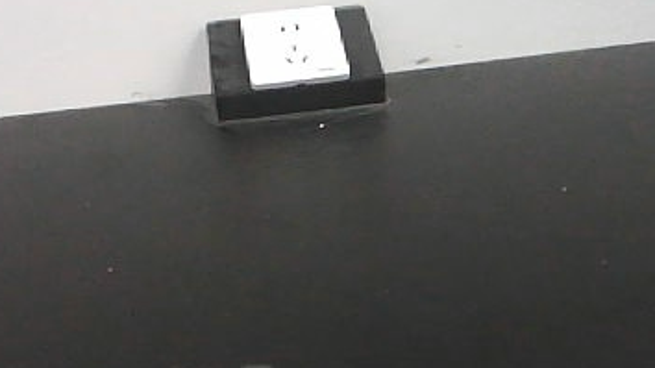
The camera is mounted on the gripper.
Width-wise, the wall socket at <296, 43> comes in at 86 mm.
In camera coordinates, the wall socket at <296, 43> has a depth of 796 mm.
